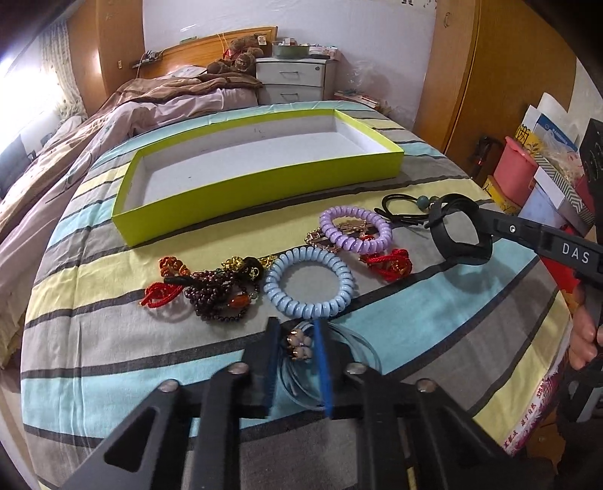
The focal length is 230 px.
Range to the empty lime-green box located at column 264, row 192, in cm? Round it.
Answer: 18 cm
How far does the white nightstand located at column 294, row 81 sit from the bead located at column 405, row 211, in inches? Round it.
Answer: 49 in
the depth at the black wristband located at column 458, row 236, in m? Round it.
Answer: 0.18 m
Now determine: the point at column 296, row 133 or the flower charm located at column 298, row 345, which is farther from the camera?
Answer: the point at column 296, row 133
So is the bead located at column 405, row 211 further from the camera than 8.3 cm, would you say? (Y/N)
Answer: Y
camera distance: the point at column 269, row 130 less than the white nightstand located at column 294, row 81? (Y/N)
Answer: Y
